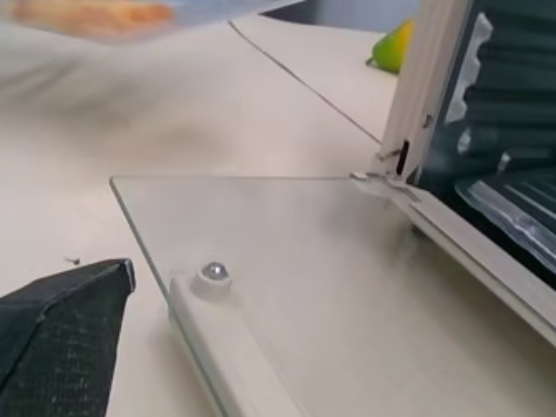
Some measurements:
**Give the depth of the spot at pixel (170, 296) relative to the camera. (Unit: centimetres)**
24.3 cm.

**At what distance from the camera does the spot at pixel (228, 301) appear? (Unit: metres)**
0.241 m.

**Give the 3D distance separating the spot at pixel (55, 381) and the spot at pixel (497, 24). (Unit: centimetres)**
30.1 cm.

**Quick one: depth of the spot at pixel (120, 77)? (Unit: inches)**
19.4 in.

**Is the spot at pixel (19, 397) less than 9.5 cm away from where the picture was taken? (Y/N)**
Y.

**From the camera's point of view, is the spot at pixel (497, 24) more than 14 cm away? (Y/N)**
Y.

